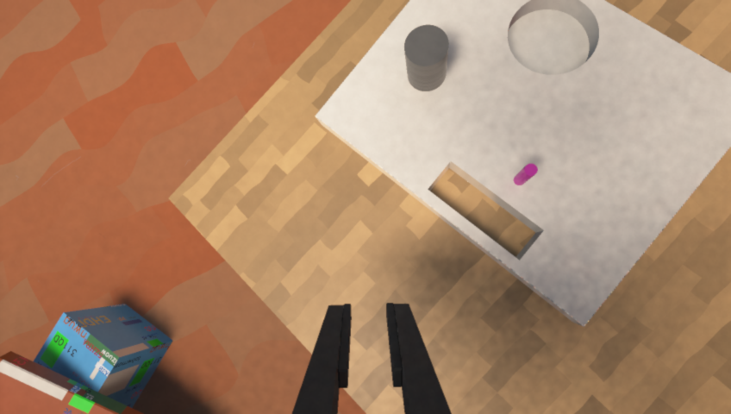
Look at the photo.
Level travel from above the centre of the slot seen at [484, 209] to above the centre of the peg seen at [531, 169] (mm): 22
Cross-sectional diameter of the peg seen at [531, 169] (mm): 6
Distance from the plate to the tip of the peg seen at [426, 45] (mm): 28
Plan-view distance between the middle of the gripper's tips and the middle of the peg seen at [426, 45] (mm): 117
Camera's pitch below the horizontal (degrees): 78
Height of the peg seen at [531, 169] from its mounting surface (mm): 23
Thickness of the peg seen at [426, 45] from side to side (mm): 21
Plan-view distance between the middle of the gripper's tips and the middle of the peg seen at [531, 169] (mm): 85
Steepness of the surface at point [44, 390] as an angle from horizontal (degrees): 20
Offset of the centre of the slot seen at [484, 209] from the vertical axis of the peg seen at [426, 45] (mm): 78
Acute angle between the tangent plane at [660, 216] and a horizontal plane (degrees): 0
